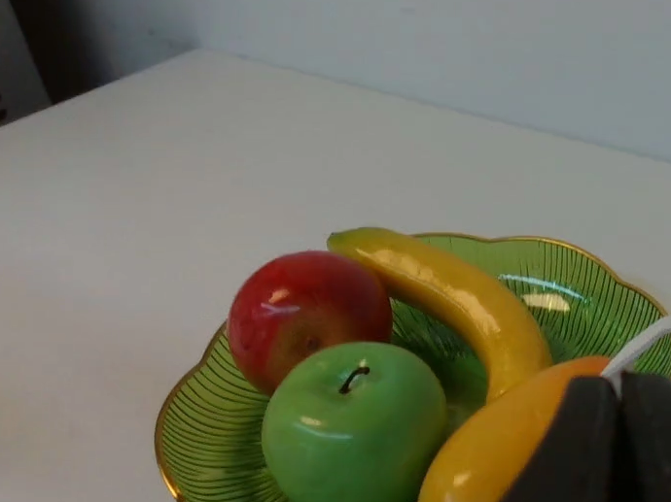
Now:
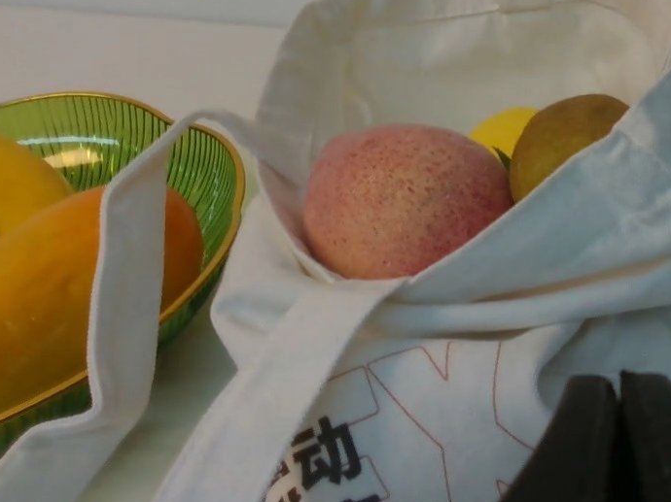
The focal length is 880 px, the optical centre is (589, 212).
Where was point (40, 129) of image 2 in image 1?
[516, 266]
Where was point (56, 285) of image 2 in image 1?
hidden
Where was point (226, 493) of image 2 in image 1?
out of view
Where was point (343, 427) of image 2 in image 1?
out of view
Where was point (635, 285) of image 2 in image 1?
out of view
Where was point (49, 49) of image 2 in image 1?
[514, 165]
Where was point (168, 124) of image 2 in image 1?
[617, 283]
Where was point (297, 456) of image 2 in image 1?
out of view
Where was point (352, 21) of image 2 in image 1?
out of view
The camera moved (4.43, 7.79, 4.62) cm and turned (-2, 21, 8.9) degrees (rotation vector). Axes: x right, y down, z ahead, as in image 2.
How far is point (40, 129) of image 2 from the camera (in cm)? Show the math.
Match in image 1: (516, 266)
Lens distortion: small
With the camera's turn undone = (516, 266) rotated by (2, -21, -8.9) degrees = (175, 278)
Shift in y = 278 − 129 = 149 px
Pixels from centre = 278 − 212 = 66 px
Depth = (focal length × move down − pixels from centre × move ahead) ÷ shift = (880 × 7.79 − 66 × 4.62) ÷ 149 = (6855.2 − 304.92) ÷ 149 = 6550.28 ÷ 149 = 44.0 cm
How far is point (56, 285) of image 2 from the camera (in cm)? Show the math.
Match in image 1: hidden, so can't triangulate
Estimated depth ≈ 30.2 cm
